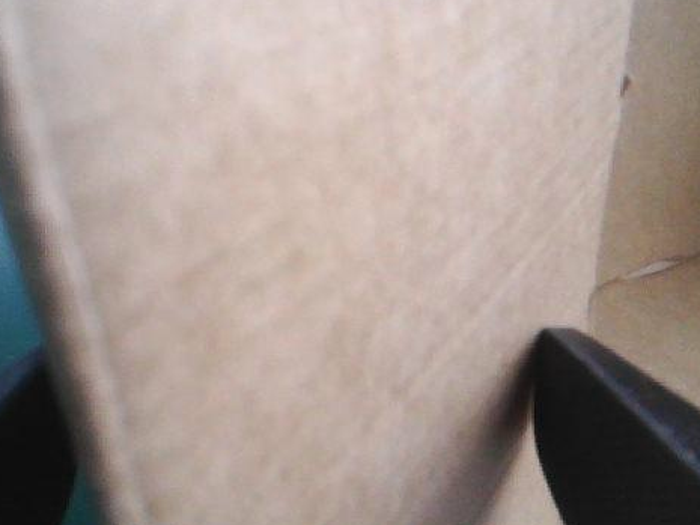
(1) Tell me the distance between the point at (599,503) and the point at (57,455). Answer in centimetres.
Solution: 7.6 centimeters
(2) How far is the point at (681,406) from me, looking through this camera, in centimetres?
Solution: 9.5 centimeters
(3) Compute the depth of the point at (694,452) in camera coordinates. Answer in centimetres.
Solution: 8.5 centimeters
(4) Measure how far the point at (557,169) and the point at (681,406) are from each other. Answer in centimetres.
Solution: 3.6 centimeters
(5) Quick one: depth of the point at (57,455), in centimetres?
Solution: 11.0 centimeters
(6) Please give distance of the point at (587,446) from the point at (694,452). Answer in centimetres.
Solution: 2.2 centimeters
(7) Tell me the distance from the viewpoint to the point at (587,446). Answer in centimetres.
Solution: 10.6 centimeters
